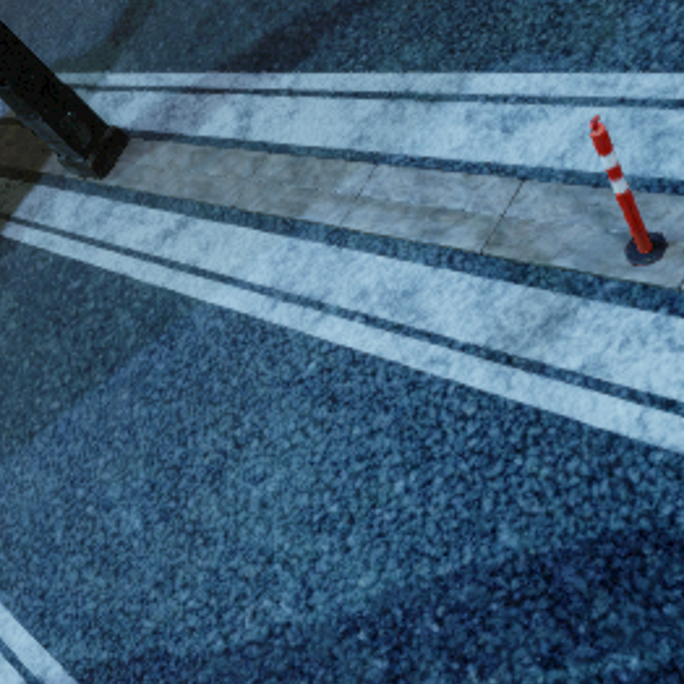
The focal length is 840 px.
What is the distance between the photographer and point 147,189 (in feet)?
26.0

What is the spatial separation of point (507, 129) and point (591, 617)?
333cm

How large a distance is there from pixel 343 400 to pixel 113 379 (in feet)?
7.68

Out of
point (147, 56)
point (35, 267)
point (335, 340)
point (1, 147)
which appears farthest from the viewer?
point (1, 147)

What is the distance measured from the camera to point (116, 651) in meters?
5.16

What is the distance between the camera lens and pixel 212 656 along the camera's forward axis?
475 centimetres

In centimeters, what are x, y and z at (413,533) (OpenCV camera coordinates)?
(38, 107, 453)

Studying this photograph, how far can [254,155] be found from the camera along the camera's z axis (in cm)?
726

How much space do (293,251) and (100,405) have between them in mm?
1989

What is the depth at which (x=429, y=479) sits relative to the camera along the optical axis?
4666 mm

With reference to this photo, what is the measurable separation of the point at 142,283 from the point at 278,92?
2.05 m

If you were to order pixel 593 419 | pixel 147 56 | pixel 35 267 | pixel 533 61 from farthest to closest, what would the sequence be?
pixel 147 56, pixel 35 267, pixel 533 61, pixel 593 419

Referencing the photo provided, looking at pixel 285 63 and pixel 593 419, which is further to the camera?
pixel 285 63

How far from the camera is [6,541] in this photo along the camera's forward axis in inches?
250

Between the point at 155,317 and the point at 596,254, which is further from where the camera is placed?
the point at 155,317

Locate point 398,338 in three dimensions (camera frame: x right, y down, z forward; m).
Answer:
(0.33, 0.01, 5.36)

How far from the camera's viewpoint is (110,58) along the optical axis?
9.91m

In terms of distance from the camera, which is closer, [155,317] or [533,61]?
[533,61]

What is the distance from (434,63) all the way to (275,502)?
356 centimetres

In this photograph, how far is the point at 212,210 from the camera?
7.26 m

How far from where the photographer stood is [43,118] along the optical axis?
26.0 feet

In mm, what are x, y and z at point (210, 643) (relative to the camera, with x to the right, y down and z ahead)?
(-807, 1833, 4814)

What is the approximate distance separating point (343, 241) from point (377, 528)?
232 centimetres
